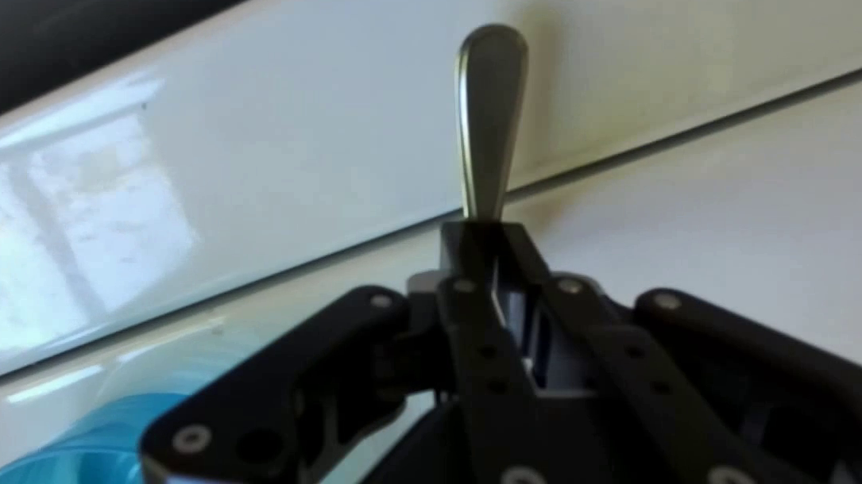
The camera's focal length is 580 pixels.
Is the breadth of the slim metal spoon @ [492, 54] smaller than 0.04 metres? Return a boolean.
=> true
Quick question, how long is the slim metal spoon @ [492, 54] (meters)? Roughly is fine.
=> 0.05 metres
